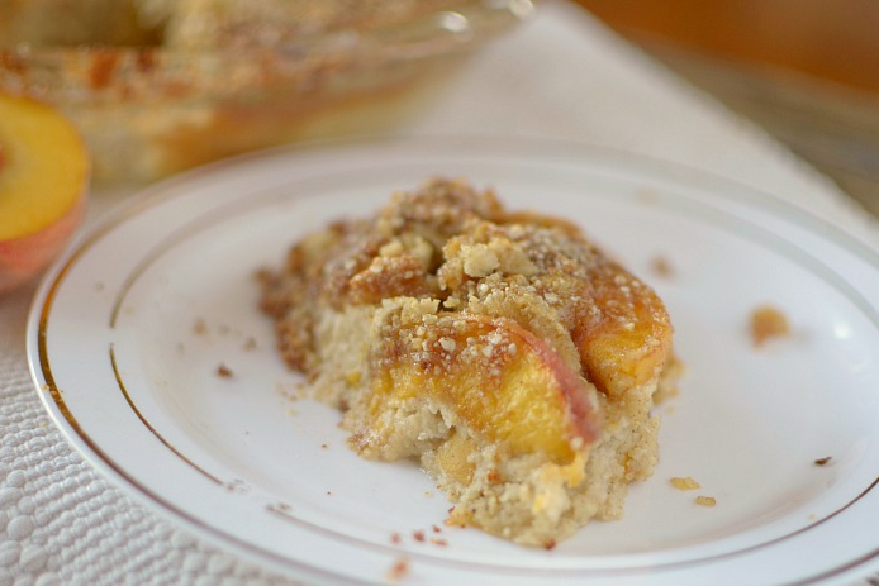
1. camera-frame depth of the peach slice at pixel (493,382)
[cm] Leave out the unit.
31.3
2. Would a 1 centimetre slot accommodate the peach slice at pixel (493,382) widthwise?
nope
